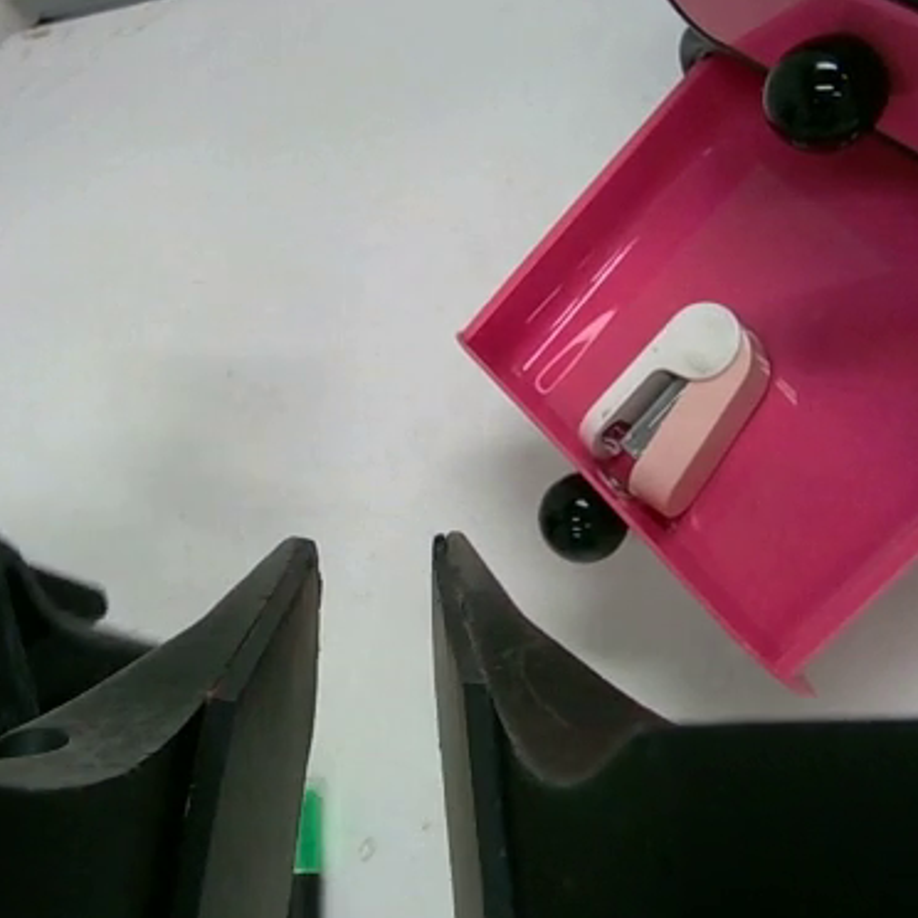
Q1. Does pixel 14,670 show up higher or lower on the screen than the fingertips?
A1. Lower

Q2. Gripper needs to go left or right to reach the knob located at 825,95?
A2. Right

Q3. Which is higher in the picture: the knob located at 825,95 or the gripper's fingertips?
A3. The knob located at 825,95

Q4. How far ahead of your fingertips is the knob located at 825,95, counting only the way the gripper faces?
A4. 135 mm

